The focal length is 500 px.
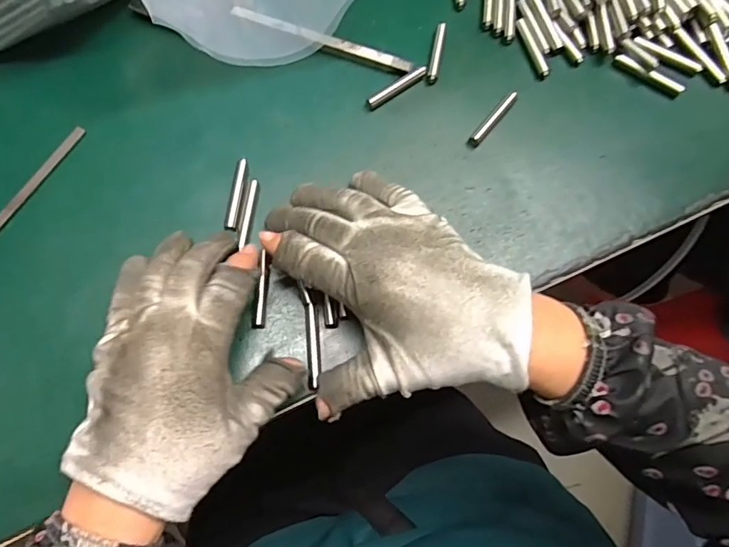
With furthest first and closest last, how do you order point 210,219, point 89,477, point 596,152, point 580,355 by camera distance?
1. point 596,152
2. point 210,219
3. point 580,355
4. point 89,477

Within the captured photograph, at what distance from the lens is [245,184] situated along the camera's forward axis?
0.314 meters

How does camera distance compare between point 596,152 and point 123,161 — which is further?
point 596,152

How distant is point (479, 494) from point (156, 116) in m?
0.370

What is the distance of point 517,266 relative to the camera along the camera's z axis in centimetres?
32.0

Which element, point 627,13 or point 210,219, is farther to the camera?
point 627,13

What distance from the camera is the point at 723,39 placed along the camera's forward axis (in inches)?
14.99

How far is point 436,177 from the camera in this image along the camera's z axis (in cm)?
33.1

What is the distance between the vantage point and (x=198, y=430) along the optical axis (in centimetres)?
22.8

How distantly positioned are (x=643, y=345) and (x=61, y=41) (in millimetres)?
436

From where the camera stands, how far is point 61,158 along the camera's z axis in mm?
311

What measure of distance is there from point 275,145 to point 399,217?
0.356ft

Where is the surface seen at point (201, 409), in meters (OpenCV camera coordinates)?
(-0.078, 0.065, 0.232)

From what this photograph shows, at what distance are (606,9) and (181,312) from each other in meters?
0.360

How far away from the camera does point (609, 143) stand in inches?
14.25

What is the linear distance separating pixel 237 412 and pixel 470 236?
17.8 centimetres

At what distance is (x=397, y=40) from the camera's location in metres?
0.362

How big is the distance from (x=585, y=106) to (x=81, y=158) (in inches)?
13.76

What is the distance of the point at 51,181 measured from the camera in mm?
306

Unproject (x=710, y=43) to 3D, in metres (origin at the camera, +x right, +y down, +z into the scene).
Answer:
(0.240, -0.162, 0.378)

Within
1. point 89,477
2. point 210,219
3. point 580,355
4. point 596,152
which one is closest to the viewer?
point 89,477

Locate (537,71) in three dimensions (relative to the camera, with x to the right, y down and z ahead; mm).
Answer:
(120, -143, 365)

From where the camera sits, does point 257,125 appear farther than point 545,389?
Yes
